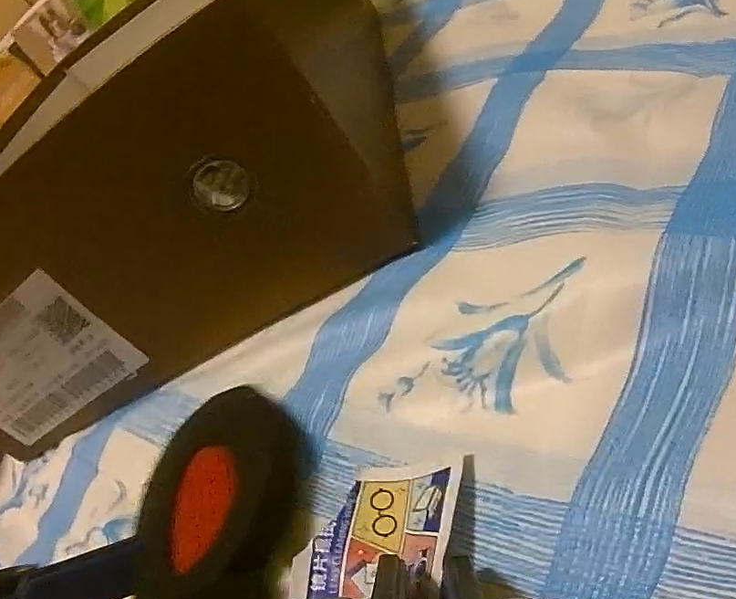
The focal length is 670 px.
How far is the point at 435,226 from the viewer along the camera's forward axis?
0.857ft

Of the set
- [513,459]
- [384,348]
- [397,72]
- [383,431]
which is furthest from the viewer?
[397,72]

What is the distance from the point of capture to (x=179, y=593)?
0.187 metres

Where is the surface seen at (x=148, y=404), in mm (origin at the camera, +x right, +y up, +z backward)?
(-95, -43, -280)

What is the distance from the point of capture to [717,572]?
0.121m

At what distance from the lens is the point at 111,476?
10.64 inches

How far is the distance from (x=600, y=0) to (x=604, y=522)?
289 mm

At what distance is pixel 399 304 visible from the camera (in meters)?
0.240

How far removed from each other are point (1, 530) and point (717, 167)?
354 millimetres

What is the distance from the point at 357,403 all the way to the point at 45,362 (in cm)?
15.5

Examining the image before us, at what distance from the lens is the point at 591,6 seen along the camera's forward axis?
32.6 centimetres

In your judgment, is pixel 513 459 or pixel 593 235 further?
pixel 593 235

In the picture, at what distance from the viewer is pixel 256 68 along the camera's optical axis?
0.690 ft

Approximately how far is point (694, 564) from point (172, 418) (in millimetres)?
206

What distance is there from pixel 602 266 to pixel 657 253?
0.018m

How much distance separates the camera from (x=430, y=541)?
0.517ft

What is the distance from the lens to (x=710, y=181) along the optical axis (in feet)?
0.642

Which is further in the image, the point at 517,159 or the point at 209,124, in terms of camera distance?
the point at 517,159

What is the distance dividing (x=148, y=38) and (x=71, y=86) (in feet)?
0.248

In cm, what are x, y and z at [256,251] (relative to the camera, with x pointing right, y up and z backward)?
(-4.2, 1.9, -25.5)

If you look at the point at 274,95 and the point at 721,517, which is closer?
the point at 721,517

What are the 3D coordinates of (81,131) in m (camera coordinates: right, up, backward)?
(-0.099, 0.060, -0.217)

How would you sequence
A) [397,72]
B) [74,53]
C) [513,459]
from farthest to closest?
[74,53] > [397,72] > [513,459]
